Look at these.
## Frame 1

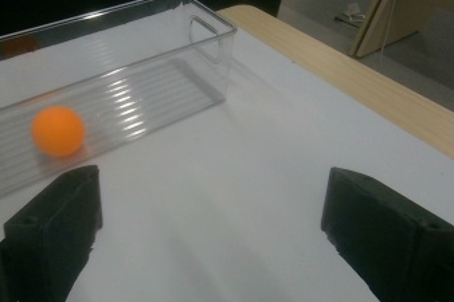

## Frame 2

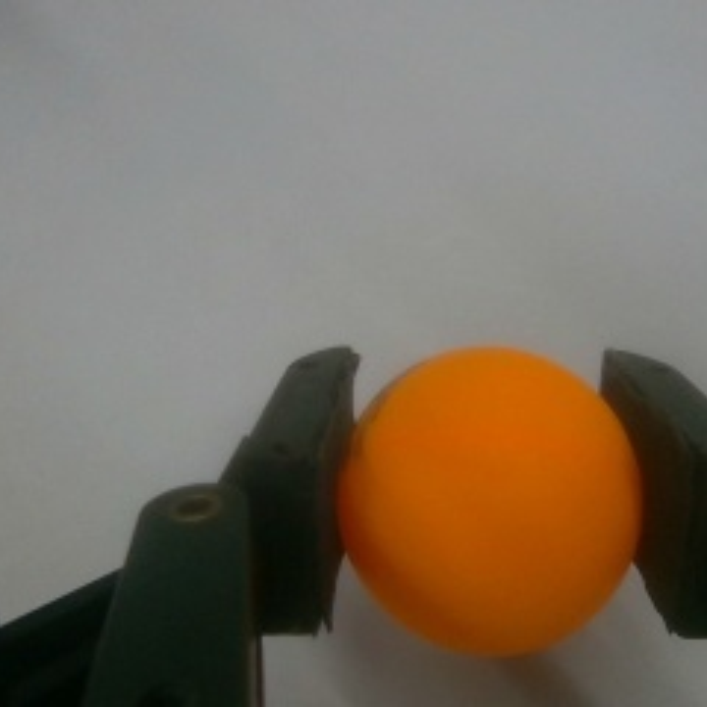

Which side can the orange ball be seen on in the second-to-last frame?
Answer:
Left
